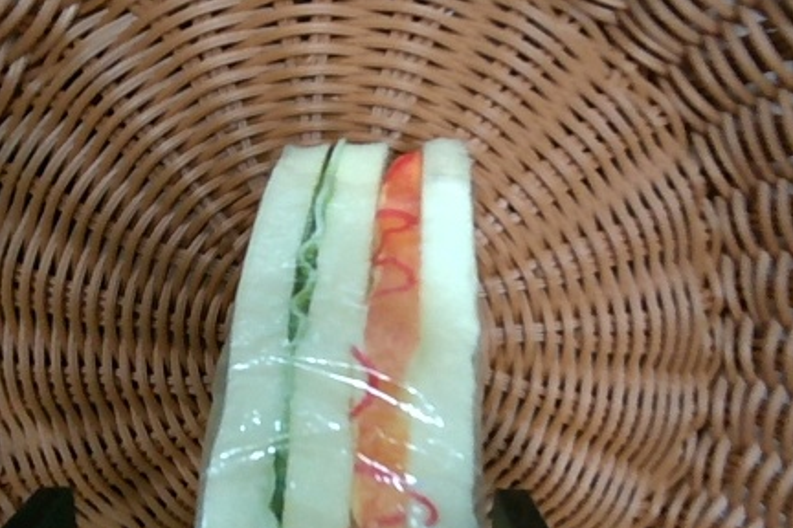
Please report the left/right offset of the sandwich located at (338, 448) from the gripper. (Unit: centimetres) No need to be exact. 1 centimetre to the right
